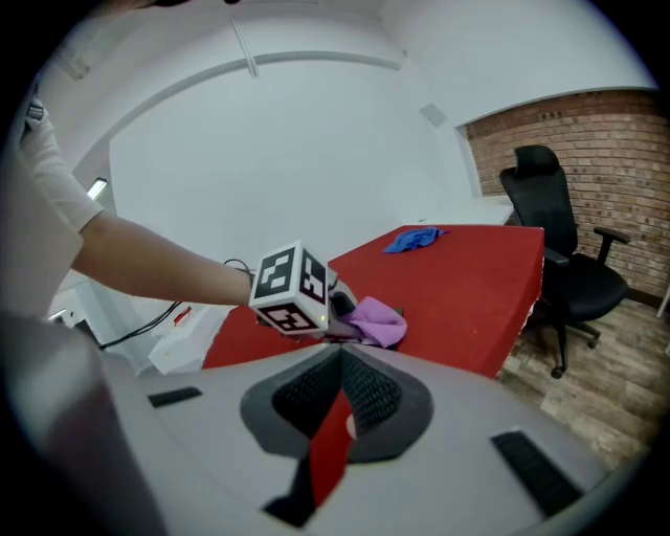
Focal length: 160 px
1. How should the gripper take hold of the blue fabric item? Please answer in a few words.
Pinch a raised fold gently.
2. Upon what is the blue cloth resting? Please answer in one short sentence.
The blue cloth is resting on the red surface.
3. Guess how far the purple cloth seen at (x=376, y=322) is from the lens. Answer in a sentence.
The purple cloth seen at (x=376, y=322) sits 25.8 centimetres from the camera.
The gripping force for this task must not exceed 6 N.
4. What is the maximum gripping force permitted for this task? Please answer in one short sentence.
The maximum permitted gripping force is 6 N.
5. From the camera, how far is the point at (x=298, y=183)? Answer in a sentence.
The camera is separated from the point at (x=298, y=183) by 76.9 centimetres.
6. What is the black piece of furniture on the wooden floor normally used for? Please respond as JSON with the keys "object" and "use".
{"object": "office chair", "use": "sitting at a desk or table"}
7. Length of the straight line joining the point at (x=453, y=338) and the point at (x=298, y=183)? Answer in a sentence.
The distance from the point at (x=453, y=338) to the point at (x=298, y=183) is 87.9 centimetres.
